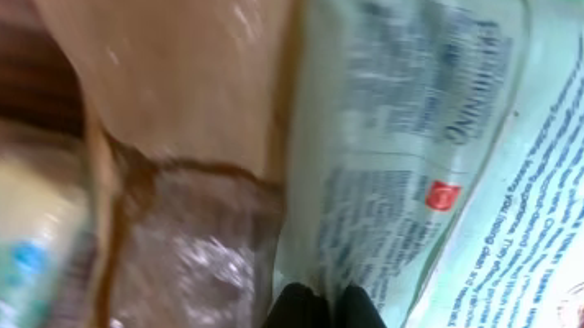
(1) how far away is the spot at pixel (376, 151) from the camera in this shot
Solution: approximately 10.3 centimeters
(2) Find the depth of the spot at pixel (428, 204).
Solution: approximately 10.7 centimeters
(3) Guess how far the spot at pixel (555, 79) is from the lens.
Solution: approximately 9.8 centimeters
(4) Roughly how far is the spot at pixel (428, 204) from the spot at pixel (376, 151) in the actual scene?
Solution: approximately 1.6 centimeters
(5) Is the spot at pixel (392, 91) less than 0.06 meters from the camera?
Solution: no
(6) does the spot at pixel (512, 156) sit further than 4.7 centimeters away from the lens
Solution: yes
